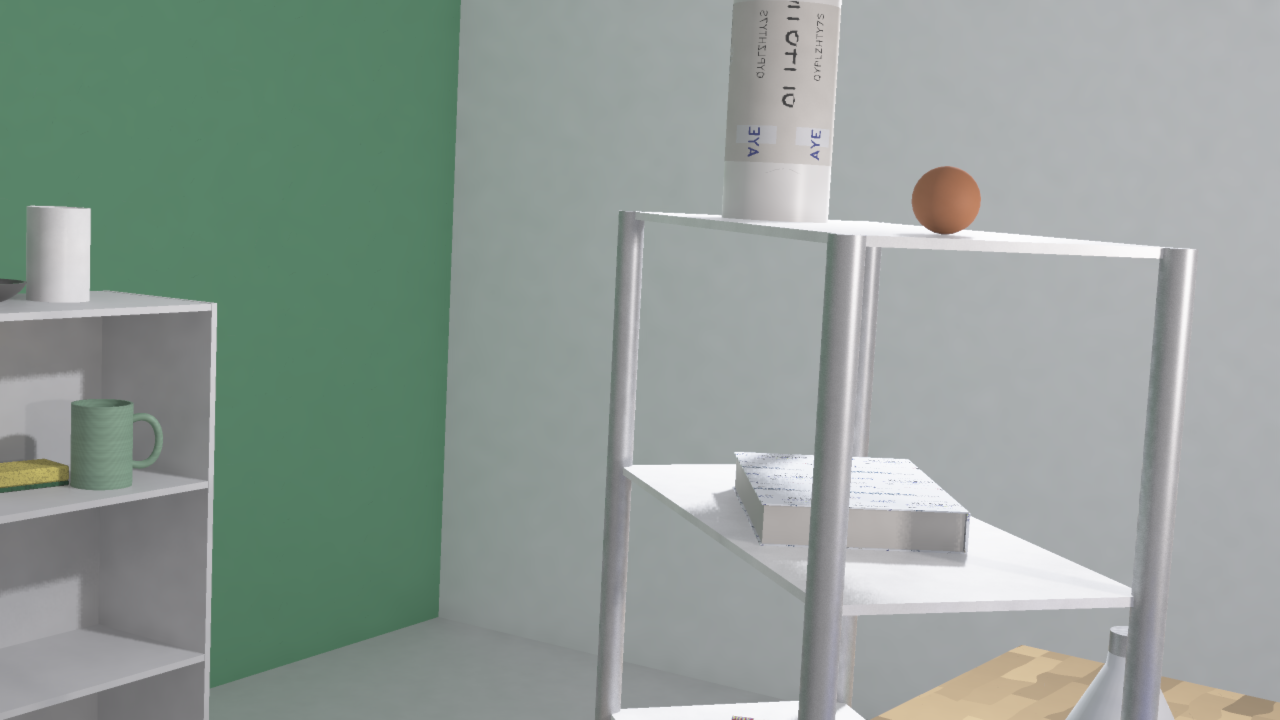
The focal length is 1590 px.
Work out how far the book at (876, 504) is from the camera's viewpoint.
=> approximately 0.99 metres
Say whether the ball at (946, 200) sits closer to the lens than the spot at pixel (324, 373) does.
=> yes
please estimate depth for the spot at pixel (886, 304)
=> approximately 3.98 metres
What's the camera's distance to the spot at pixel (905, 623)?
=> approximately 4.00 metres
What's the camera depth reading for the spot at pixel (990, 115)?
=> approximately 3.80 metres
